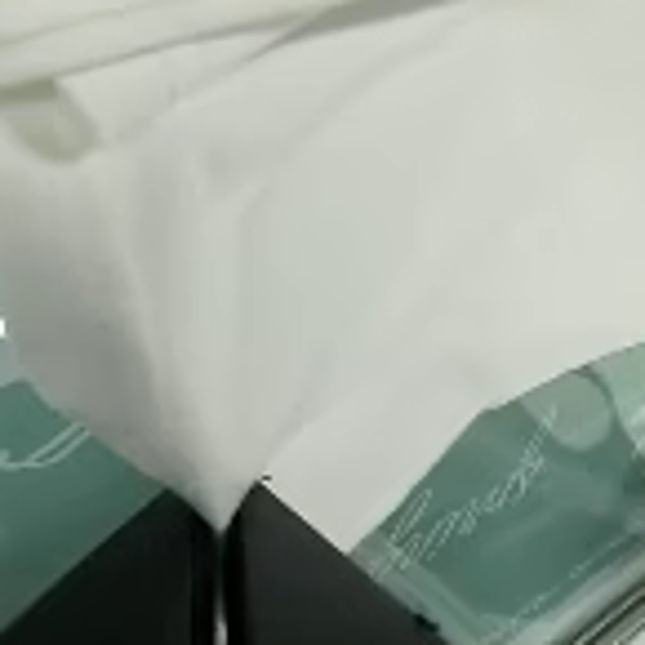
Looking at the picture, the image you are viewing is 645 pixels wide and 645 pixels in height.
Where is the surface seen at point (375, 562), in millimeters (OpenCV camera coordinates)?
(17, 77, 344)

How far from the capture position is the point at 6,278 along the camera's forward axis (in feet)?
0.599

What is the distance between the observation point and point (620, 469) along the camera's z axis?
471 mm

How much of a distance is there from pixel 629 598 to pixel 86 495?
45.0cm

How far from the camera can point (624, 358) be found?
0.405 meters

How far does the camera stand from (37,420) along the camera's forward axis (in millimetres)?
204

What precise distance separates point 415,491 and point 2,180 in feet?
0.652

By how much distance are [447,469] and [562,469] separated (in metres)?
0.090

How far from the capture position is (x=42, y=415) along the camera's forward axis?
0.204 metres

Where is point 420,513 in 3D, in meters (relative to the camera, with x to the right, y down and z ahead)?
(0.032, 0.062, 0.350)

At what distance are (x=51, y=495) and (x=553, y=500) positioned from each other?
10.32 inches

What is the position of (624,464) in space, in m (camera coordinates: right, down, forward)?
(0.130, 0.062, 0.472)

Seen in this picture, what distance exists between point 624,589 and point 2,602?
43.9cm

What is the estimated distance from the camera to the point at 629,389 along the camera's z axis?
16.80 inches

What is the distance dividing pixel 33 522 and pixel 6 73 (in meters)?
0.098

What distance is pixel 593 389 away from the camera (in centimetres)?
40.0

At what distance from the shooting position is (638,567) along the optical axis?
58.0 cm

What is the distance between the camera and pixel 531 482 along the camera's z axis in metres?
0.403
